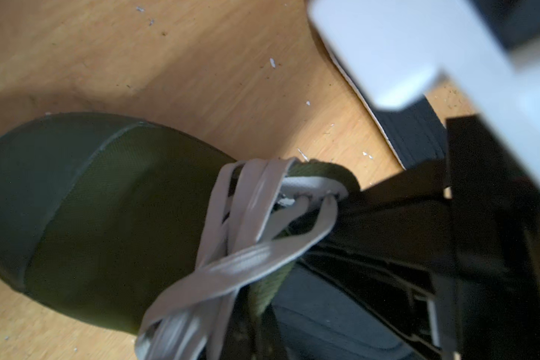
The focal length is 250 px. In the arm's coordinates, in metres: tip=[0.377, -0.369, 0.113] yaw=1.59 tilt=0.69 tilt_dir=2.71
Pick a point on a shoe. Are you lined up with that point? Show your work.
Shoe: at (413, 129)
Spot straight below the gripper: (201, 250)
Error right in the image ≈ 0.208 m
Error up in the image ≈ 0.098 m
Image right, in the arm's axes = (cos(yaw), sin(yaw)) = (cos(1.59), sin(1.59)) = (-0.019, 1.000)
Image up, in the arm's axes = (-sin(yaw), cos(yaw)) = (-1.000, -0.019)
Move = error right * image right + error up * image up = 0.208 * (-0.019, 1.000) + 0.098 * (-1.000, -0.019) = (-0.102, 0.206) m
Goal = tip + move = (0.377, -0.369) + (-0.102, 0.206) = (0.275, -0.163) m
Length of the move = sqrt((-0.102)^2 + 0.206^2) = 0.230 m
Lined up (within 0.02 m)? 0.230 >= 0.02, so no
